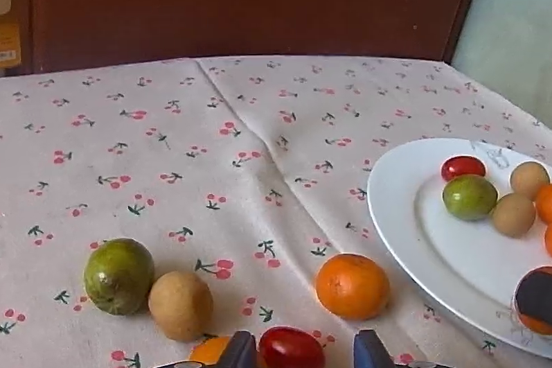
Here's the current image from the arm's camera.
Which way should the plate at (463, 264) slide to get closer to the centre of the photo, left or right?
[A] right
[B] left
B
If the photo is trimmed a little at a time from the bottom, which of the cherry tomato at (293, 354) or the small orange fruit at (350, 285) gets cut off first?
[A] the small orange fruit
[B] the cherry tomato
B
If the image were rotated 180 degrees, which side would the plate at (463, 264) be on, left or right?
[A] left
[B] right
A
